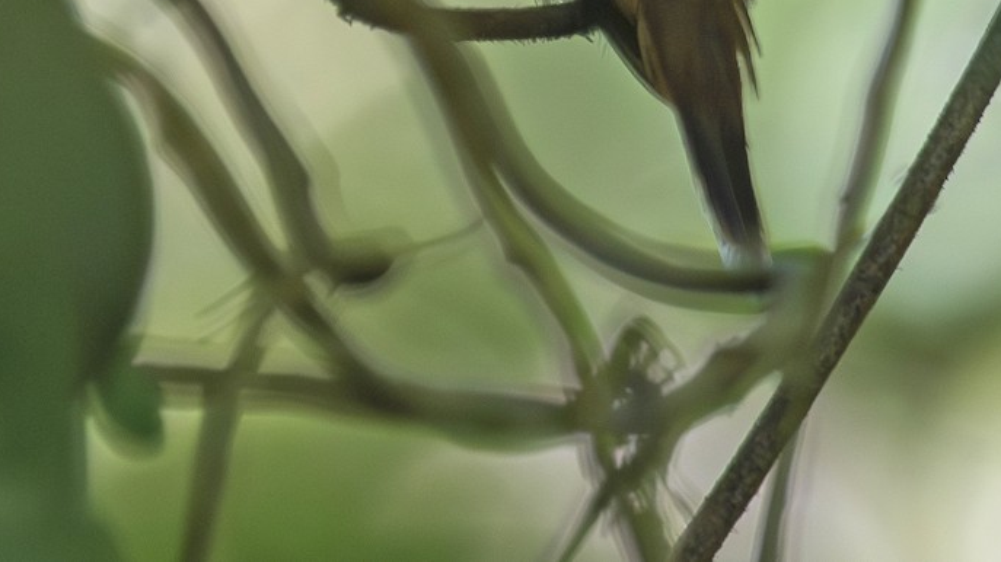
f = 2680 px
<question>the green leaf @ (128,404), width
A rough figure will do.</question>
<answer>Approx. 1 cm.</answer>
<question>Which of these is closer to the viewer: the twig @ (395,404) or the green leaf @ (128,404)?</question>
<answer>The green leaf.</answer>
